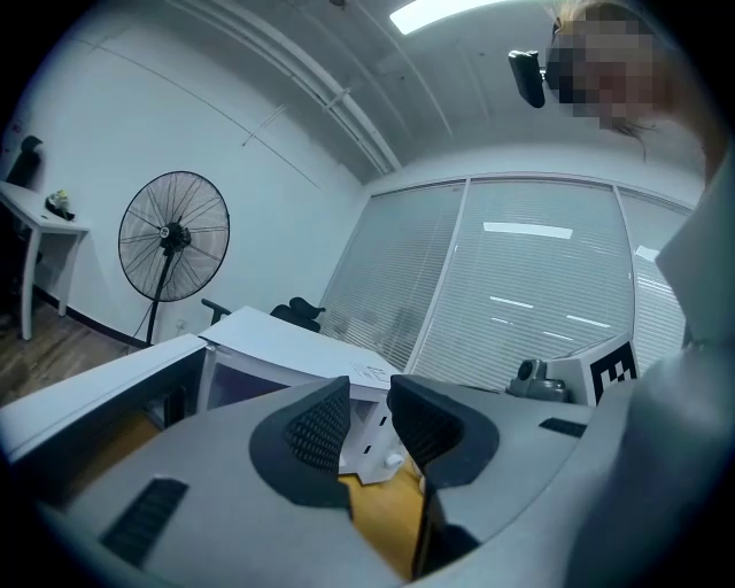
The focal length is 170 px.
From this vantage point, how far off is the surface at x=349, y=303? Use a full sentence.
Judging by eye, the surface at x=349, y=303 is 5 feet from the camera.
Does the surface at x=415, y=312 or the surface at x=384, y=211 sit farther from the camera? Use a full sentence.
Of the surface at x=415, y=312 and the surface at x=384, y=211, the one sitting further away is the surface at x=384, y=211.
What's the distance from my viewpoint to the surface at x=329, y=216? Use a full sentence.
The camera's distance to the surface at x=329, y=216 comes out to 6 feet.
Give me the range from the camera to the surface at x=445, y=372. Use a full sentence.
In camera coordinates, the surface at x=445, y=372 has a depth of 3 feet.
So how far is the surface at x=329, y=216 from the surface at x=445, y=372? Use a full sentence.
The distance separating the surface at x=329, y=216 and the surface at x=445, y=372 is roughly 6 feet.
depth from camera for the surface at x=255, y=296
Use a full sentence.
Seen from the camera, the surface at x=255, y=296 lies at a depth of 4 feet.
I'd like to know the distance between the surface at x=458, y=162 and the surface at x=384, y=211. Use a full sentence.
The distance separating the surface at x=458, y=162 and the surface at x=384, y=211 is roughly 3 feet.
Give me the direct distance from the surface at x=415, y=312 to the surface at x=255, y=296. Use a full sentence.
distance from the surface at x=415, y=312 to the surface at x=255, y=296 is roughly 4 feet
